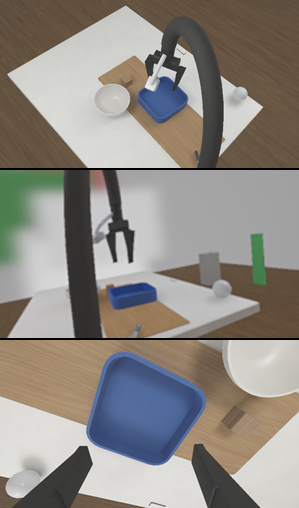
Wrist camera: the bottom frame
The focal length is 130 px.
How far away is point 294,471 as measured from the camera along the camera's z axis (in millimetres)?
313

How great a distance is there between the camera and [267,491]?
347 mm

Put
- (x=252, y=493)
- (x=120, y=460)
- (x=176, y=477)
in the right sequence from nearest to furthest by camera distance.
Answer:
(x=120, y=460), (x=176, y=477), (x=252, y=493)

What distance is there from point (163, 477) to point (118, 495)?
0.14m

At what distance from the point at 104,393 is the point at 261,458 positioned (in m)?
0.35

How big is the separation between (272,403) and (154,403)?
20.5 centimetres

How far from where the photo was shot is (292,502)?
366mm

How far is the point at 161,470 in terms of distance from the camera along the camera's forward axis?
0.31m

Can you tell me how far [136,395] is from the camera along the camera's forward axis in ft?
0.74

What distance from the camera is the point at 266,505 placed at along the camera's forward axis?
0.37 m

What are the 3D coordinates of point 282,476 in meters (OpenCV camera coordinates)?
(0.317, 0.124, 0.319)

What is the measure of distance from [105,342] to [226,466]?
1.109ft

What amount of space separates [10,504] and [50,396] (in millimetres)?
2641

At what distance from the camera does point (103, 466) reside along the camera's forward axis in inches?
12.24

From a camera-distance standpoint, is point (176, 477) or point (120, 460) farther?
point (176, 477)

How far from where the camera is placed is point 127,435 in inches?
10.36

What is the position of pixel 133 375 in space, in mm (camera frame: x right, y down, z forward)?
(-26, -76, 210)

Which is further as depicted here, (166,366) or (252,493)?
(252,493)

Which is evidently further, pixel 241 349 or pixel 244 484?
pixel 244 484

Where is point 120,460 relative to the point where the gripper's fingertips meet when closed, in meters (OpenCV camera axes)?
(-0.058, 0.058, 0.193)

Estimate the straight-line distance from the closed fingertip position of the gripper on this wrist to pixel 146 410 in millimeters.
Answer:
138

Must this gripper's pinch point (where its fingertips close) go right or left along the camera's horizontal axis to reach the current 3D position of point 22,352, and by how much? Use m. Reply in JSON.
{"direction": "left", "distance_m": 0.182}

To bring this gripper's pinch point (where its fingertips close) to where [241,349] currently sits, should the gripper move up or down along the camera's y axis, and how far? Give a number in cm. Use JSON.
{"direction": "up", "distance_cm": 13.2}

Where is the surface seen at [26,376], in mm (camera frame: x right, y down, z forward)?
(-198, -77, 215)

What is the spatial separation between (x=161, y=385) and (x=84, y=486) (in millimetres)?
318

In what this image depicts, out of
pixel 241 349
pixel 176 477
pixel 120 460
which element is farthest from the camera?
pixel 176 477

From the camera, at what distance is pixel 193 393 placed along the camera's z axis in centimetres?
22.2
